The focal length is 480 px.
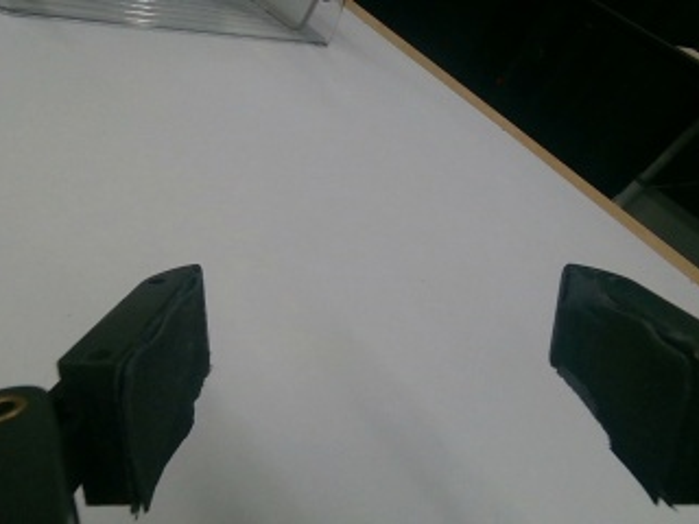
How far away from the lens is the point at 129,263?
0.177 metres

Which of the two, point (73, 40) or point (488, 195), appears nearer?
point (73, 40)

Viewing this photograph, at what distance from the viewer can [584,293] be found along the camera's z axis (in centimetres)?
8.7

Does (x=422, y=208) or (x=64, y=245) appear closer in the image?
(x=64, y=245)

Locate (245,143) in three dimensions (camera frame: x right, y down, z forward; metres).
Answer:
(-0.058, -0.066, 0.262)

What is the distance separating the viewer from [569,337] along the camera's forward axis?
91mm

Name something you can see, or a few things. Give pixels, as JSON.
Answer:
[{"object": "tray", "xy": [171, 16]}]

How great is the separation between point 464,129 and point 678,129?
4.378 ft

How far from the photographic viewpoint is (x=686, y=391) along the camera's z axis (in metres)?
0.065

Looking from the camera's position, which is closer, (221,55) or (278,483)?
(278,483)

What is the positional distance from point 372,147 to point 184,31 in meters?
0.156

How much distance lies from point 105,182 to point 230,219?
54mm

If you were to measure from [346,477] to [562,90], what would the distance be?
177.6cm

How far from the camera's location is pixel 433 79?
0.473 meters

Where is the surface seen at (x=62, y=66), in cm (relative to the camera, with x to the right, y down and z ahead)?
(-15.1, -10.3, 24.4)

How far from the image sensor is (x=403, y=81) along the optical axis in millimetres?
432

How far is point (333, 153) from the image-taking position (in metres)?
0.293

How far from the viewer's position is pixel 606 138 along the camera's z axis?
5.347ft
